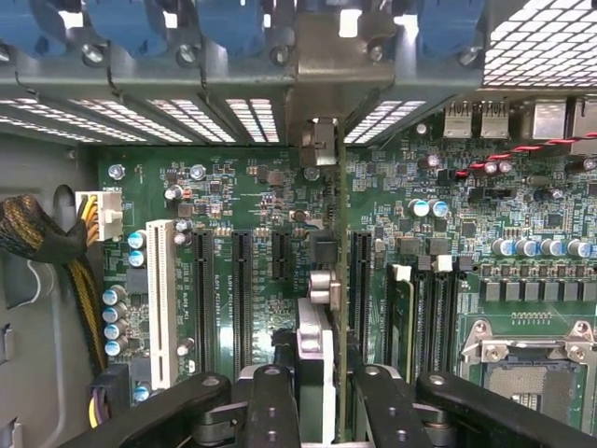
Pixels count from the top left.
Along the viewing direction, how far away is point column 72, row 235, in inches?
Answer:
5.6
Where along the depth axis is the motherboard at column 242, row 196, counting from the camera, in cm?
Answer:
19.0
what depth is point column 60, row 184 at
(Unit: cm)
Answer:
16.9
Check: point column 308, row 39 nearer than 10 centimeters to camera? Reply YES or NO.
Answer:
YES
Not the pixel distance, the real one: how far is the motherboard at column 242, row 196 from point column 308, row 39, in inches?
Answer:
4.7
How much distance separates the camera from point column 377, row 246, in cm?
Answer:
19.4
